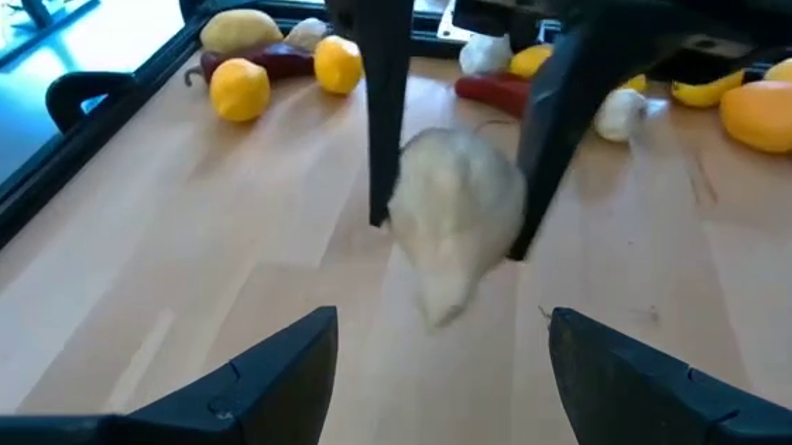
A guess about which side of the lemon @ 240,85 the orange @ 774,113 is on turned out correct. Which side was guessed, right or left? Format: JSON
Answer:
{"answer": "right"}
To reach the whitish garlic bulb @ 456,202 starting at the orange @ 774,113, which would be the wrong way to move in the image, right or left? Format: JSON
Answer:
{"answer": "right"}
In a copy of this image mirrored left-to-right, is the lemon @ 240,85 to the right or left of the whitish garlic bulb @ 456,202? Format: JSON
Answer:
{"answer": "right"}
Assuming identical actual sizes, which would cover fewer pixels: the lemon @ 240,85 or the whitish garlic bulb @ 456,202? Format: JSON
Answer:
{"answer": "the lemon"}
